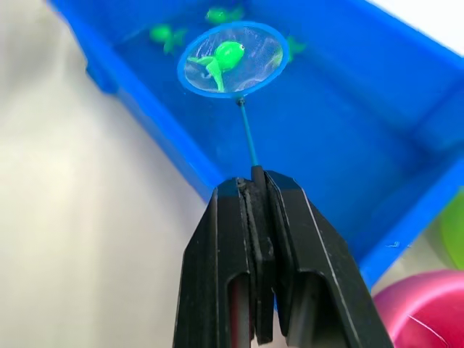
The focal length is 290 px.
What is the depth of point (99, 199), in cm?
23.8
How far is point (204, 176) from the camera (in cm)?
15.7
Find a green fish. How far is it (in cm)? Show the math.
Location: (220, 56)
Edges: (209, 72), (239, 42)
Apparent span = √((239 - 209)² + (72 - 42)²) = 42 px
Actual span ≈ 3.1 cm
Depth = focal length × actual span / apparent span = 290 × 3.1 / 42 = 21.4 cm
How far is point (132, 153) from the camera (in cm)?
25.8
